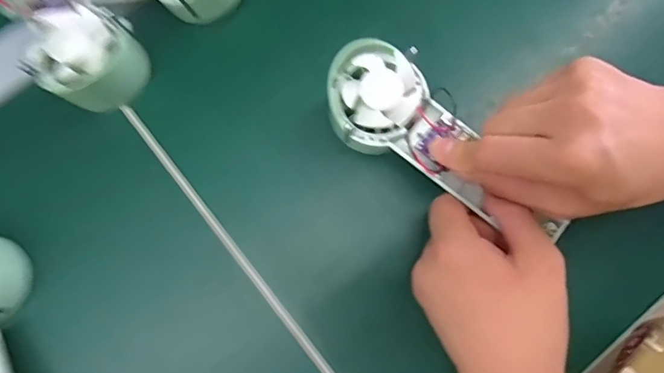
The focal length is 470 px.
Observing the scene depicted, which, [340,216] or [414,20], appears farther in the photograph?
[414,20]

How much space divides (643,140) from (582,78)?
0.139ft

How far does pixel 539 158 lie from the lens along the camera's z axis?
9.29 inches

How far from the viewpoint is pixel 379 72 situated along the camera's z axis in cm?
29.1

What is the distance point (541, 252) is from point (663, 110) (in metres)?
0.094

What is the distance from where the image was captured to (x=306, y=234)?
0.336 meters

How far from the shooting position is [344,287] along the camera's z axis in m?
0.322

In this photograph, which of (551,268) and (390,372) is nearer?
(551,268)

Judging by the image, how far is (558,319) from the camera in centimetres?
24.9

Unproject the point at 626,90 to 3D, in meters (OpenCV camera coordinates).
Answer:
(0.150, -0.049, 0.242)

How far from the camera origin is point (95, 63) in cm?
30.5

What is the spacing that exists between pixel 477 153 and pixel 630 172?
0.242ft

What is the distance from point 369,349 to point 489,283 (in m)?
0.105

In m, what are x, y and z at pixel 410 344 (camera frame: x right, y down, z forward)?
(0.052, 0.105, 0.315)

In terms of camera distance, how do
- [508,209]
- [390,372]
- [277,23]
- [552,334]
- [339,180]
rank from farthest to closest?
[277,23] → [339,180] → [390,372] → [508,209] → [552,334]

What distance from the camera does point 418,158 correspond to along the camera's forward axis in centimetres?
30.0

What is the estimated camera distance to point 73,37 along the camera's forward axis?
0.299 m

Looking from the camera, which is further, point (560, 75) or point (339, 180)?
point (339, 180)

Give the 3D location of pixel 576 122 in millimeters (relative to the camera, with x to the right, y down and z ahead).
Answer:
(118, -31, 228)

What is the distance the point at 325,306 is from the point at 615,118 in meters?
0.202

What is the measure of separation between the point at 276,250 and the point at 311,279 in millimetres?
33

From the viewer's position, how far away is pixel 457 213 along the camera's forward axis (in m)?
0.279

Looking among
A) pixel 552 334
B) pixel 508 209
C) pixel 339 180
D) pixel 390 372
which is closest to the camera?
pixel 552 334
